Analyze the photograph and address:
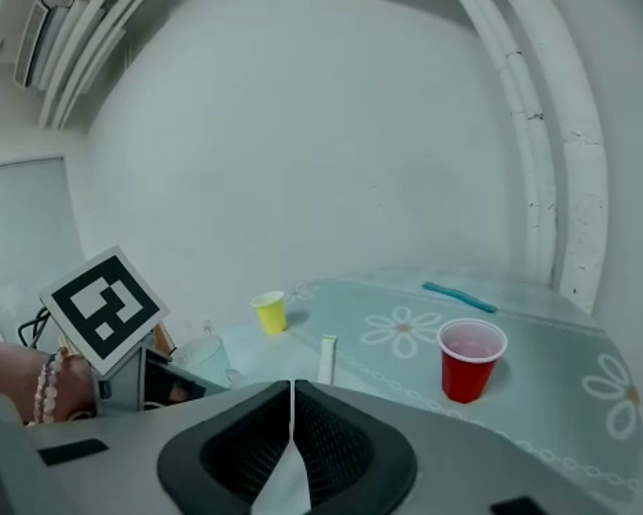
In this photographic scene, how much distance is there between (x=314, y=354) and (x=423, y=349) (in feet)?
0.577

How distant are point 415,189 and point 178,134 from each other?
1.274m

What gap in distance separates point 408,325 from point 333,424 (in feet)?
1.110

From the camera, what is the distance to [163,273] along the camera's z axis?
1.269 meters

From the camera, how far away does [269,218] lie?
0.947m

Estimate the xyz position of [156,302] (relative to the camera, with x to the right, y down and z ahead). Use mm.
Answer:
(-114, 29, 116)

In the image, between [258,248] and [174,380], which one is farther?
[258,248]

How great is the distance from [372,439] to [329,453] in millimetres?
28

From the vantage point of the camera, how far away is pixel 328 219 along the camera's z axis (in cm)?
87.7

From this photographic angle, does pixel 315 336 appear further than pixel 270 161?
No

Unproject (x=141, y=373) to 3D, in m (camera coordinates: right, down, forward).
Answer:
(-0.110, 0.071, 0.088)

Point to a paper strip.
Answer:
[281,514]

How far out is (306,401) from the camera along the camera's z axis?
0.083 metres

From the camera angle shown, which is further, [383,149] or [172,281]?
[172,281]

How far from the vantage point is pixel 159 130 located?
992 millimetres

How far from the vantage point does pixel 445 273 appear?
0.556m

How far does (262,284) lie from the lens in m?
1.049

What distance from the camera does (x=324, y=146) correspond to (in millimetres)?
807
